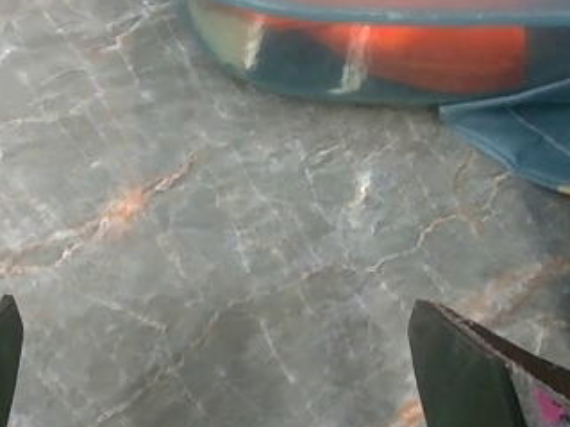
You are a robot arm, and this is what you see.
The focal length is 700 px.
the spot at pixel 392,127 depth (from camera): 0.256 meters.
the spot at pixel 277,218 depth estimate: 0.234 meters.
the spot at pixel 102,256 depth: 0.222 meters.
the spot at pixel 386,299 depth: 0.222 meters.
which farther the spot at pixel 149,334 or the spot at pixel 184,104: The spot at pixel 184,104.
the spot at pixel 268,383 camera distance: 0.206 meters.
